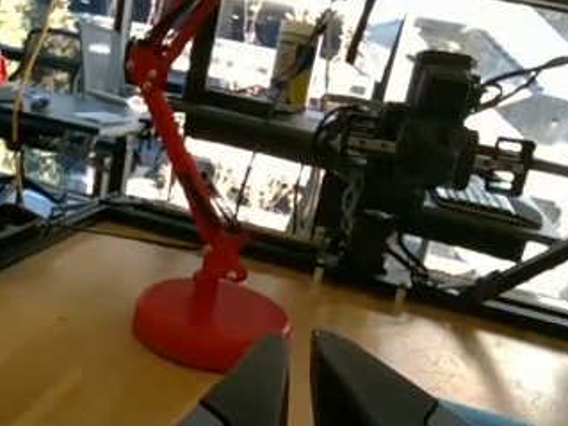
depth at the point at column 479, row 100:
0.614 m
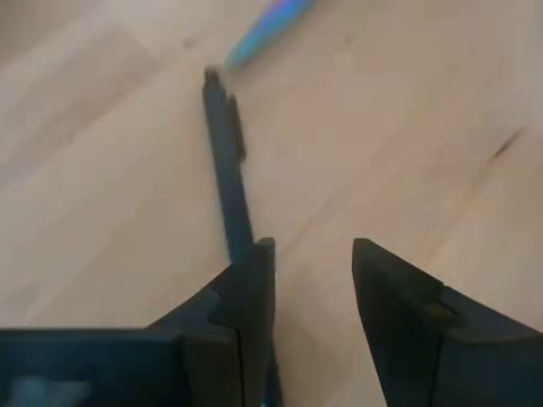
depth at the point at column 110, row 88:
0.163 m
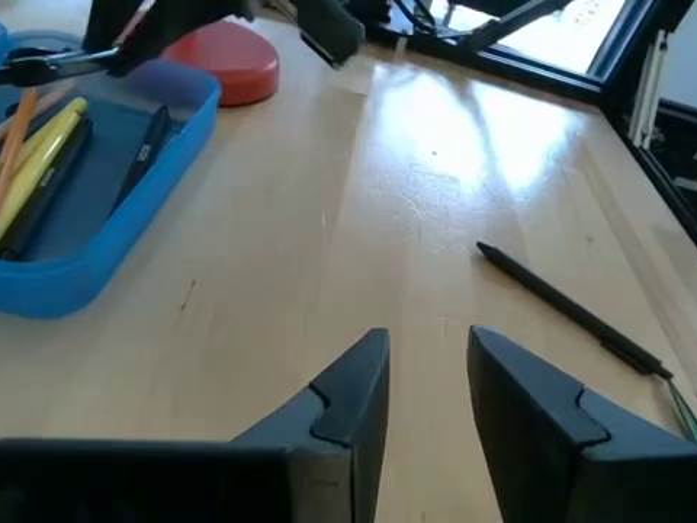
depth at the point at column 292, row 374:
0.221 m
